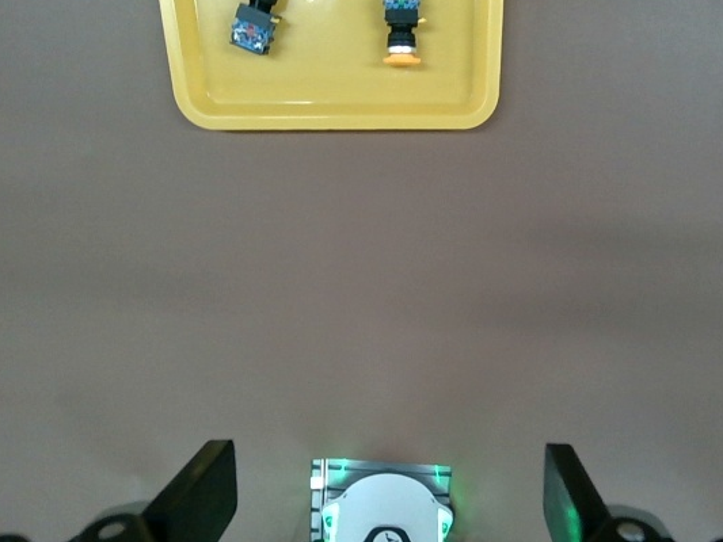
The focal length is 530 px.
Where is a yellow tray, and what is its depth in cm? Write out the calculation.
Location: (334, 99)
Opposite edges: (164, 33), (502, 33)
Span in pixels = 502 − 164 = 338 px
Physical span ≈ 33.6 cm
Distance = focal length × physical span / span in pixels = 530 × 33.6 / 338 = 52.7 cm
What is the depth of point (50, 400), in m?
0.69
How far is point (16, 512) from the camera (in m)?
0.75
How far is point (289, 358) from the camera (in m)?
0.68
